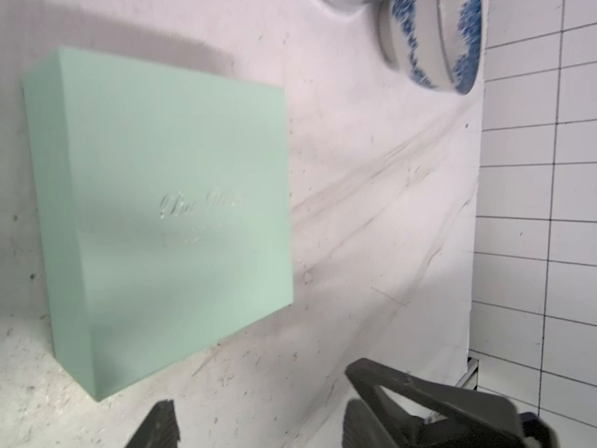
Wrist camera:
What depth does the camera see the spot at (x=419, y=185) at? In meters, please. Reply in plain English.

The camera is 0.41 metres from the spot at (x=419, y=185).

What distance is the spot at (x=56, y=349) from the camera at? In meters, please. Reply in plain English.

0.11 metres, roughly.

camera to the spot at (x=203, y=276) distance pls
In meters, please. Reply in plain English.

Around 0.12 metres.

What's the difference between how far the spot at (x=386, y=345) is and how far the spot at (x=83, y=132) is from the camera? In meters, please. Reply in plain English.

The gap is 0.28 metres.

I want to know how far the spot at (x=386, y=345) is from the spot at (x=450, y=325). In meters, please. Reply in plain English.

About 0.23 metres, straight-line.

